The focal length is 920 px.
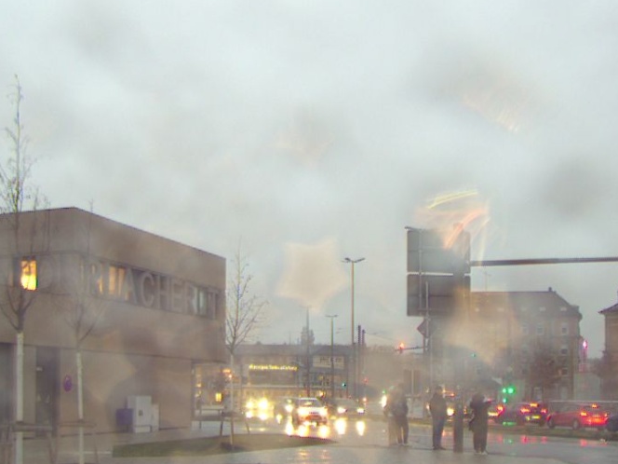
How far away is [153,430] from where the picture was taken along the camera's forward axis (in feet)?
99.3

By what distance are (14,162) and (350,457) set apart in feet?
33.2

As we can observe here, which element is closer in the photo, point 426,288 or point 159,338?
point 426,288

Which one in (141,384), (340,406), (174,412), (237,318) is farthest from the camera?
(340,406)

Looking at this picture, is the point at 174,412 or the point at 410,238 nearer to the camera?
the point at 410,238

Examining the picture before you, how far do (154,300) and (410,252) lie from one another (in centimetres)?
1339

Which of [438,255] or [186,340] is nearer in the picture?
[438,255]

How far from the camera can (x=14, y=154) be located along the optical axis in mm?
13479

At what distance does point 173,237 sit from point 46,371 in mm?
10119

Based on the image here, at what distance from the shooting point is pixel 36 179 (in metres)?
13.5

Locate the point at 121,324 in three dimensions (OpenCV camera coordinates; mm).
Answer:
(-7033, 3286, 33637)

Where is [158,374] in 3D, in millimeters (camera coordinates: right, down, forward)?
(-6105, 5442, 36336)

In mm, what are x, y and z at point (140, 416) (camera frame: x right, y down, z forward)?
(-6332, 6584, 33474)

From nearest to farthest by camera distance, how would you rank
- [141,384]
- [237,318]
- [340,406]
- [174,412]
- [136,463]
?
1. [136,463]
2. [237,318]
3. [141,384]
4. [174,412]
5. [340,406]

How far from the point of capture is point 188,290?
3925 centimetres

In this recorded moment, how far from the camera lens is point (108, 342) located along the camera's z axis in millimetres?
32774

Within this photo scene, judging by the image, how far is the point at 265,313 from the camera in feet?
85.5

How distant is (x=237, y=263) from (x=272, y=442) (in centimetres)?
503

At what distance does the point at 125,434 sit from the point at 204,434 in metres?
2.76

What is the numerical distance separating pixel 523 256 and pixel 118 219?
585 inches

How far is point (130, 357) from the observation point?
34234 millimetres

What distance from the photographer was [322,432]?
28.9m

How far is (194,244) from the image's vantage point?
40326mm
